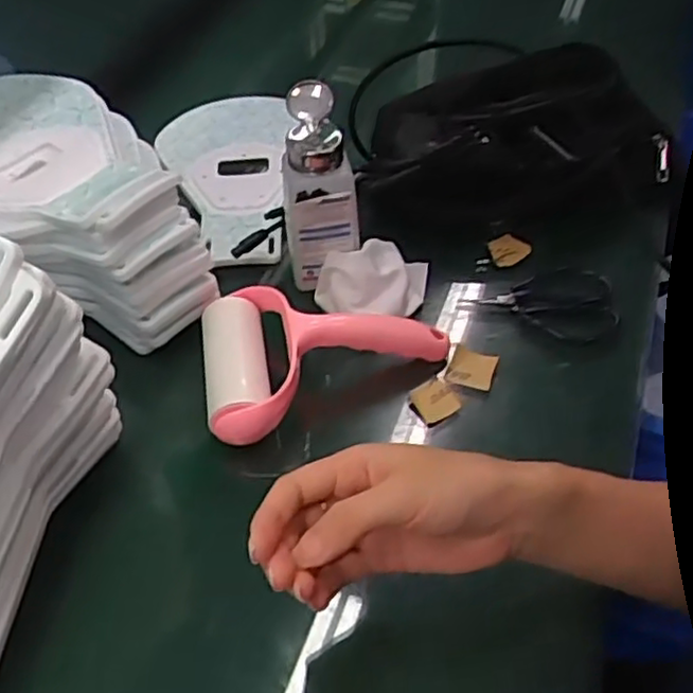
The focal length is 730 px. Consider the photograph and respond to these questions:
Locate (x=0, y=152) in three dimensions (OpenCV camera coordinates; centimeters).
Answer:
(-27.0, -15.2, 57.2)

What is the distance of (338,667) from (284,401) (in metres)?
0.183

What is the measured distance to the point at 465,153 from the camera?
0.604 meters

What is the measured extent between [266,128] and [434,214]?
234mm

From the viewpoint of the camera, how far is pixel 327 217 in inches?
21.40

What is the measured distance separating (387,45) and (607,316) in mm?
1196

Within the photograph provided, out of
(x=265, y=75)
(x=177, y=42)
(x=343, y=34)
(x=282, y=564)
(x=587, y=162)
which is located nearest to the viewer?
(x=282, y=564)

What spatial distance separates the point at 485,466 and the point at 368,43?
1402 mm

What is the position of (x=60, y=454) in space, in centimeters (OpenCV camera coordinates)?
(-16.8, 6.3, 43.2)

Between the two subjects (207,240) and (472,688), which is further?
(207,240)

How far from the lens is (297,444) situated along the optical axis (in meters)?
0.528

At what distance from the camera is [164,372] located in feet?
1.918

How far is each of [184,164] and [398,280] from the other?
0.911 feet

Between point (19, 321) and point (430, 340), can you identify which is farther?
point (430, 340)

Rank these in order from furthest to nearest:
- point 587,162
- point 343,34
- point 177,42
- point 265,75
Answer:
point 265,75
point 343,34
point 177,42
point 587,162

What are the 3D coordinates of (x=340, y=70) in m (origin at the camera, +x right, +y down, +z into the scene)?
(-0.012, -0.585, 1.555)

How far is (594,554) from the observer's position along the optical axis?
1.210 feet

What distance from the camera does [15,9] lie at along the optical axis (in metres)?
1.096

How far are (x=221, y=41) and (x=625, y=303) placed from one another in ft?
3.865

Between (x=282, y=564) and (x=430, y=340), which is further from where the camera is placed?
(x=430, y=340)

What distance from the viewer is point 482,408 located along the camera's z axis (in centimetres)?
51.6

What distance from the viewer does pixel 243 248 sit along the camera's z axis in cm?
59.2

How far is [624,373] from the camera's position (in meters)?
0.531
